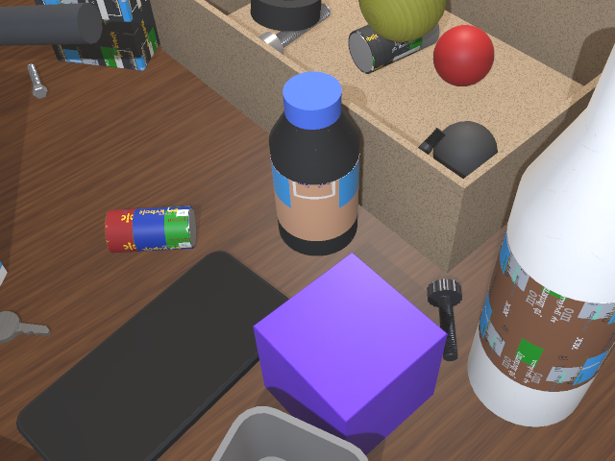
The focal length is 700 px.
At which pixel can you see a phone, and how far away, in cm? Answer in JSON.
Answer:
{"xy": [155, 369], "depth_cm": 37.0}

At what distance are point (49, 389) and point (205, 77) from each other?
0.852 ft

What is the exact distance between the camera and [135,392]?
1.188ft

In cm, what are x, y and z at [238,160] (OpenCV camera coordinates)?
(-4.7, -4.8, 47.6)

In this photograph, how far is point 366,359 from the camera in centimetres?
30.8

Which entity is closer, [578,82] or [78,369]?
[78,369]

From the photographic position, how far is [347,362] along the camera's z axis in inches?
12.10

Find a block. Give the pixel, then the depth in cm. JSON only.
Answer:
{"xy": [350, 354], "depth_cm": 31.0}

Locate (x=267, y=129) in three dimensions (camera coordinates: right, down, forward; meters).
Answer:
(-0.028, -0.071, 0.489)

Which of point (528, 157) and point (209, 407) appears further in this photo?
point (528, 157)

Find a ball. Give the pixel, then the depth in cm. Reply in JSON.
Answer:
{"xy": [463, 56], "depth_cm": 47.8}

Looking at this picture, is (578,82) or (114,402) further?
(578,82)

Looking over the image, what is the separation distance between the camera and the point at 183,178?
0.467 meters

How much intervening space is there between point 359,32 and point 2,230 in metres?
0.279

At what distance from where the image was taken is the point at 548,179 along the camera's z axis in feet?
0.811

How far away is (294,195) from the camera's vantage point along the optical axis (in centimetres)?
38.3

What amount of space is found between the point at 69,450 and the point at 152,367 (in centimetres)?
5.7

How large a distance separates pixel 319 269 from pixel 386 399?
0.397 feet

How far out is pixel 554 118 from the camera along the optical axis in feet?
1.253

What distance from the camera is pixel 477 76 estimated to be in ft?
1.598
